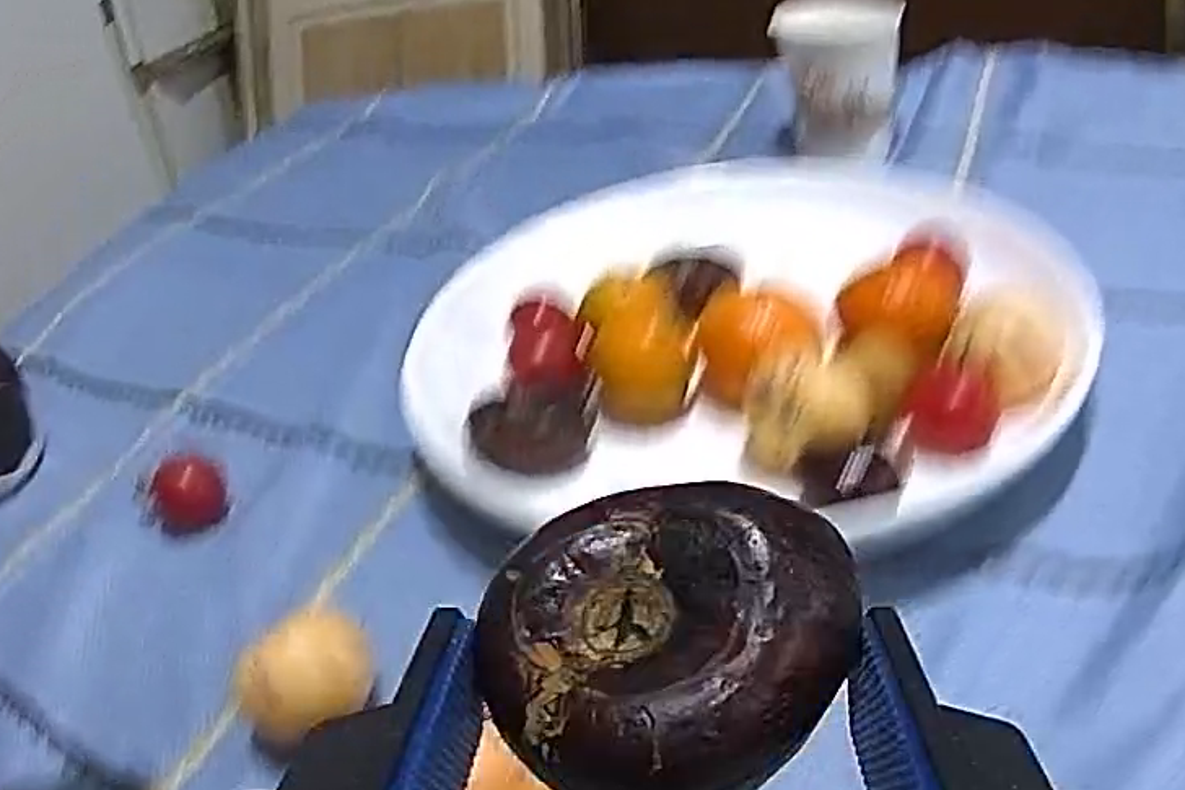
<question>If air were blown at the paper cup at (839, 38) from the outside inward toward the photo's middle, which way would the paper cup be pushed, right or left?</question>
<answer>left</answer>
<question>Calling sorted(objects, key=lambda o: o.y) on pixel coordinates with y pointing down, which is last, the paper cup or the dark round fruit at (666, 640)?</question>
<answer>the dark round fruit</answer>
<question>If the red tomato at (948, 406) were spun around to face directly toward the dark round fruit at (666, 640), which side of the picture would it be facing, right or left?</question>
<answer>left</answer>
<question>By the rule that equal-sized things look smaller with distance, which of two equal-sized objects at these positions would seem smallest, the paper cup or the dark round fruit at (666, 640)?</question>
<answer>the paper cup</answer>
<question>If the photo is trimmed a little at a time from the top, which of the paper cup or the red tomato at (948, 406) gets cut off first?</question>
<answer>the paper cup</answer>
<question>If the photo were cut along a vertical line running between the red tomato at (948, 406) and the dark round fruit at (666, 640), which piece would hold the dark round fruit at (666, 640), the right or left one?</question>
<answer>left</answer>
